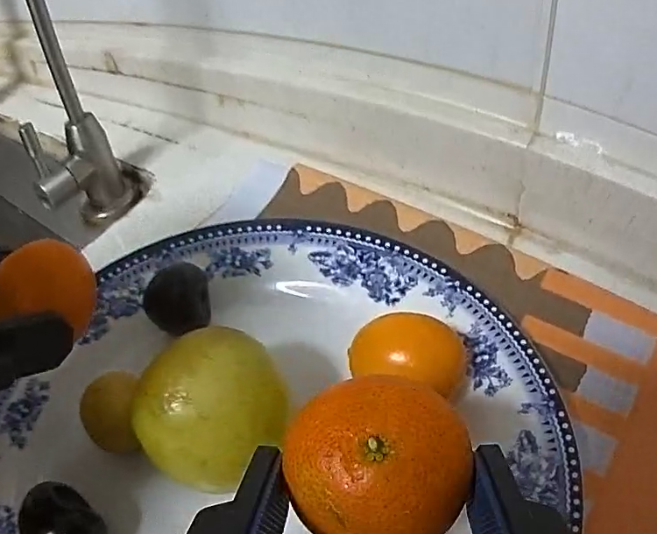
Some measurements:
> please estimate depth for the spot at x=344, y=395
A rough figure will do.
4 inches
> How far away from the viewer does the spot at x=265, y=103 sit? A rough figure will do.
11 inches
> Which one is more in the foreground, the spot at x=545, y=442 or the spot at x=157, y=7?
the spot at x=545, y=442
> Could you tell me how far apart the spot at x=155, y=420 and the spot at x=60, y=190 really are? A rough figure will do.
7 inches
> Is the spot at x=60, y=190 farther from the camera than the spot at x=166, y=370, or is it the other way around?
the spot at x=60, y=190
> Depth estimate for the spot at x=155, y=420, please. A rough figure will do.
5 inches
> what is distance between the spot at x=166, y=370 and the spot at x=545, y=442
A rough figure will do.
5 inches
